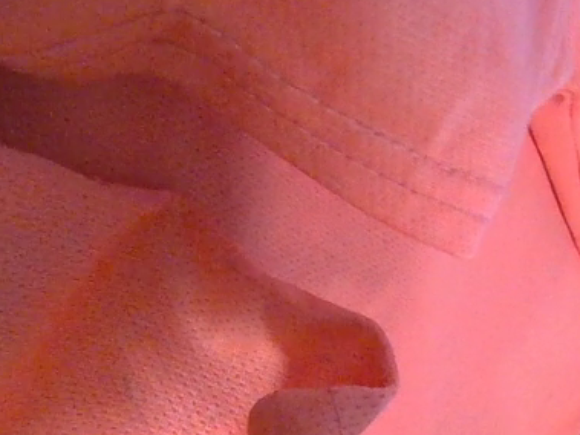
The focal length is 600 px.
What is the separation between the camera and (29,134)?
7.9 centimetres

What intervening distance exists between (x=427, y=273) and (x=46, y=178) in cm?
11.0

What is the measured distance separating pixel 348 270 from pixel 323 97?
0.200 feet

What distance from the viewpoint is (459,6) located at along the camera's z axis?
8.6 cm

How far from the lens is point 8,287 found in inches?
3.27

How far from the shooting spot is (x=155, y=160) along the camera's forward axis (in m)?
0.094

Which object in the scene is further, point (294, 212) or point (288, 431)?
point (294, 212)

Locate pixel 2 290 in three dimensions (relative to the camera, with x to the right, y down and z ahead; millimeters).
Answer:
(-40, 10, 83)

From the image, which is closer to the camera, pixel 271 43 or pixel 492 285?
pixel 271 43

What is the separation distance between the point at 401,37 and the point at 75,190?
0.050 m

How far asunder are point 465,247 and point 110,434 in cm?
7.0

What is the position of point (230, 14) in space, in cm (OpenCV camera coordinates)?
(-0.8, -2.6, 7.7)

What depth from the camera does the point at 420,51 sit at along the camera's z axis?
0.278 ft

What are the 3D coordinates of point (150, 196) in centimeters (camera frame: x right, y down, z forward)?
(-2.2, -0.3, 9.3)

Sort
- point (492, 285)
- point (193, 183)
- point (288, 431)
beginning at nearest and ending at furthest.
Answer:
point (288, 431) → point (193, 183) → point (492, 285)

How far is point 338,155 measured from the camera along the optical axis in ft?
0.299

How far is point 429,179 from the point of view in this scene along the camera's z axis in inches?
3.77

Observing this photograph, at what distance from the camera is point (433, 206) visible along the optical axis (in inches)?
3.90

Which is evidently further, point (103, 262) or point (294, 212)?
point (294, 212)

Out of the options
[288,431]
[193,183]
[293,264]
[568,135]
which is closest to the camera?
[288,431]

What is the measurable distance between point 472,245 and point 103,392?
0.070m

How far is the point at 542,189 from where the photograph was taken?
20.0 centimetres

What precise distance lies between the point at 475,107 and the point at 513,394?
0.188 m
